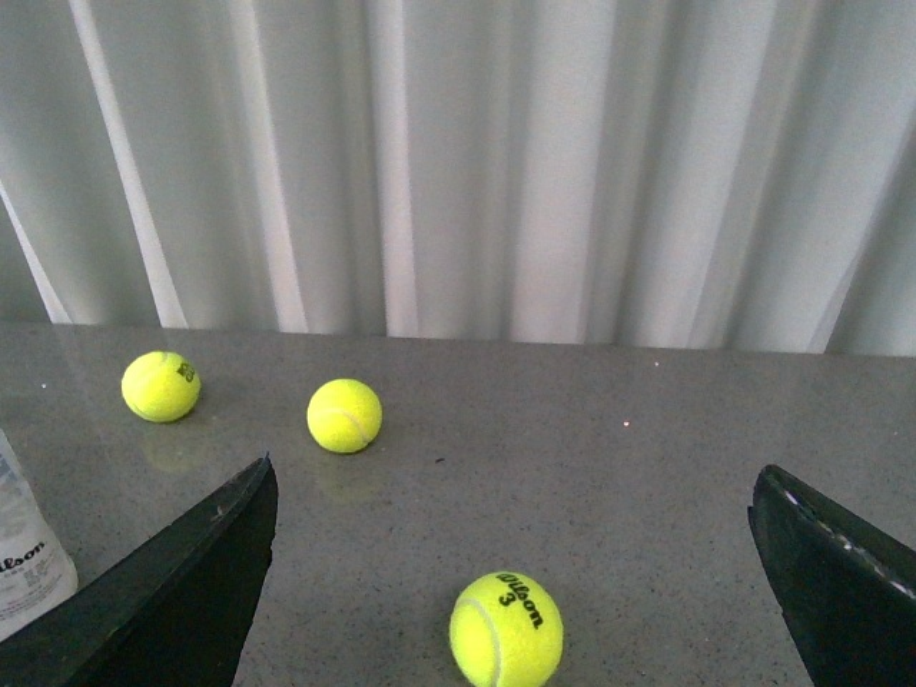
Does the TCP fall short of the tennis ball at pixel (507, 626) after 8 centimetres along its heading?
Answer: Yep.
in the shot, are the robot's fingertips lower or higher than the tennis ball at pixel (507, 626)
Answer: Higher.
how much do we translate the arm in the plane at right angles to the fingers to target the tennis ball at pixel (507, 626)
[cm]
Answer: 1.8 to the right / 22.0 down
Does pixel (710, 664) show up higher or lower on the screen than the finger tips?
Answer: Lower.
